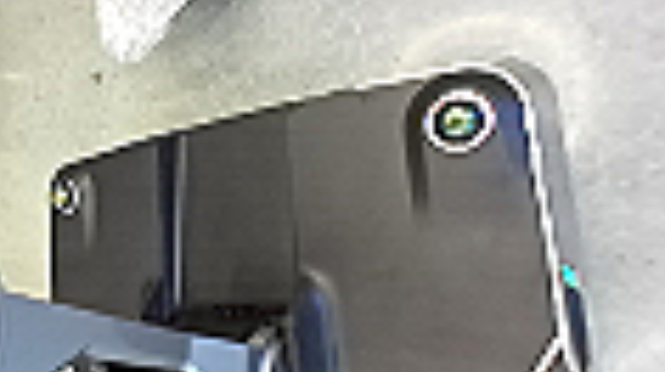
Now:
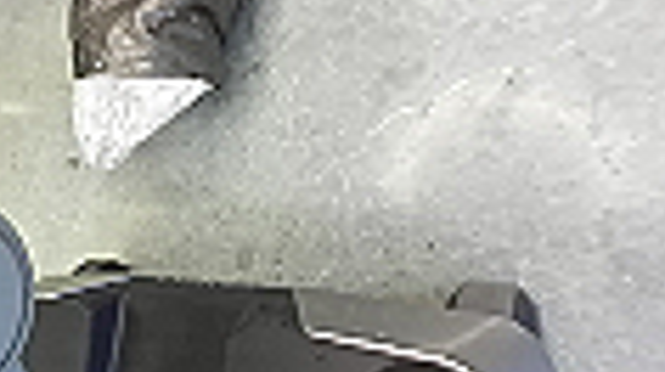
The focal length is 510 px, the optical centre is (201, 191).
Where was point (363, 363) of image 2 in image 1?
[401, 94]
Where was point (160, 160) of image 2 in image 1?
[182, 52]
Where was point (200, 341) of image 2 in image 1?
[255, 145]
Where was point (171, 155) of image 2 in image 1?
[192, 45]
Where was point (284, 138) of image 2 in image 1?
[296, 2]
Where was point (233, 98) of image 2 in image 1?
out of view
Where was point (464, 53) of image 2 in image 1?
out of view
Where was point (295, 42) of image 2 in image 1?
out of view
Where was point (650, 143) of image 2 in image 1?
out of view
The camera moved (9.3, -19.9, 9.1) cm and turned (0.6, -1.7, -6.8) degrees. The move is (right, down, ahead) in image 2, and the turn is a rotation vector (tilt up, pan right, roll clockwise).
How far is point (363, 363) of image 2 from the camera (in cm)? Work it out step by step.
Same point in image 1: (401, 94)
Lens distortion: small
Corrected for the turn = (401, 94) rotated by (-0.6, 1.7, 6.8) degrees = (428, 124)
Parallax in y = 124 - 363 = -239 px
Pixels from centre = 124 - 191 = -67 px
Depth = (focal length * move down - pixels from centre * move ahead) / parallax = (510 * (-19.9) - (-67) * 9.1) / (-239) = (-10149 - (-609.7)) / (-239) = -9539.3 / (-239) = 39.9 cm
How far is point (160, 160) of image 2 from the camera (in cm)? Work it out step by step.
Same point in image 1: (182, 52)
Lens distortion: small
Corrected for the turn = (182, 52) rotated by (-0.6, 1.7, 6.8) degrees = (213, 57)
Parallax in y = 57 - 160 = -103 px
Pixels from centre = 57 - 191 = -134 px
Depth = (focal length * move down - pixels from centre * move ahead) / parallax = (510 * (-19.9) - (-134) * 9.1) / (-103) = (-10149 - (-1219.4)) / (-103) = -8929.6 / (-103) = 86.7 cm
